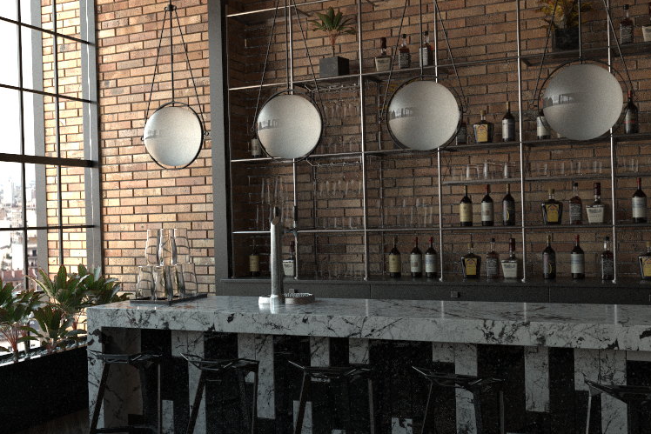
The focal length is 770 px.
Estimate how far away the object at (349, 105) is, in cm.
594.5
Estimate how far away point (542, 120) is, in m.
5.223
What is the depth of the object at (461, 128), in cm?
550.2
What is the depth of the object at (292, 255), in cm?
607.5
